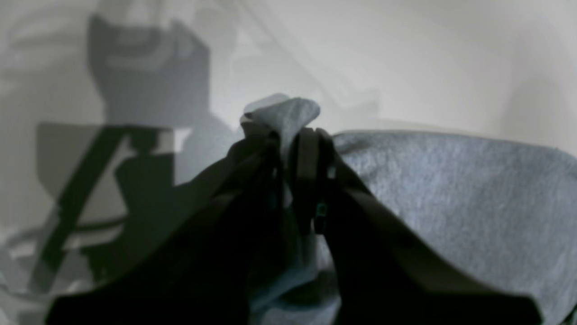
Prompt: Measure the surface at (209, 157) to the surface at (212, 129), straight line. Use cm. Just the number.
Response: 1.4

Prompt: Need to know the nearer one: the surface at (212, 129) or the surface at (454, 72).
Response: surface at (212, 129)

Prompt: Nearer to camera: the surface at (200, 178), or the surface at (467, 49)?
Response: surface at (200, 178)

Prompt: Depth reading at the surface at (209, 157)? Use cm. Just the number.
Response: 12.3

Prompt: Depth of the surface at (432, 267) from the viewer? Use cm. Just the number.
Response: 5.5

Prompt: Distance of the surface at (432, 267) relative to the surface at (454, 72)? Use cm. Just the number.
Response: 14.8

